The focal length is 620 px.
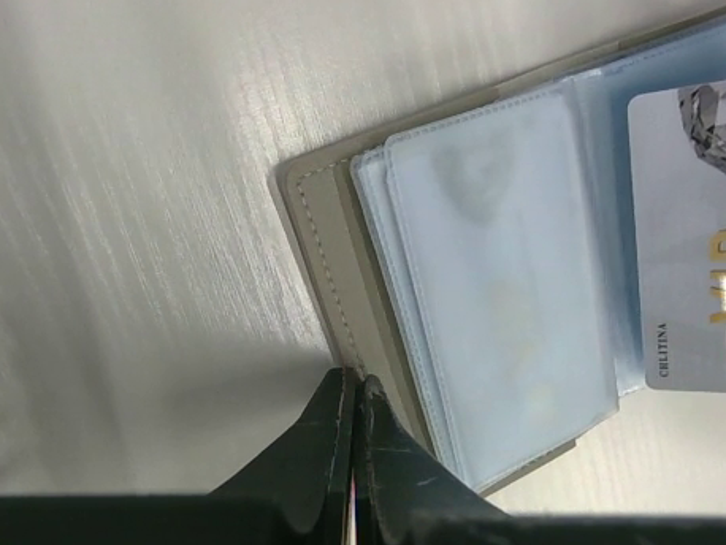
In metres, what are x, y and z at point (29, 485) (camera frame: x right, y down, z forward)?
(-0.067, 0.043, 0.120)

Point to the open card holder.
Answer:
[496, 247]

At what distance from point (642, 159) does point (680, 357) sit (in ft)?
0.183

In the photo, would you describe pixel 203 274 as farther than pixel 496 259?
No

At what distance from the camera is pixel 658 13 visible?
0.597 ft

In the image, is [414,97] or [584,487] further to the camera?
[584,487]

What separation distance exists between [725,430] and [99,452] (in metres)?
0.218

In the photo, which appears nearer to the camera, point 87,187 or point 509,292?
point 87,187

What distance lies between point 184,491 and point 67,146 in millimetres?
77

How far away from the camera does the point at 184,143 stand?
0.126m

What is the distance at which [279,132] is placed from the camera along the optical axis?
13.5 centimetres

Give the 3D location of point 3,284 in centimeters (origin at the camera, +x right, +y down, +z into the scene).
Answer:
(-6.7, 0.2, 11.4)

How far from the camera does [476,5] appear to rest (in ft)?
0.504

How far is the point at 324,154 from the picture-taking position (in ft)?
0.455

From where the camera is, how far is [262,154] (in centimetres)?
13.4

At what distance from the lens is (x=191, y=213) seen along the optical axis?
128 mm

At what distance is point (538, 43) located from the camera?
0.537 feet

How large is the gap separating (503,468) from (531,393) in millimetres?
22
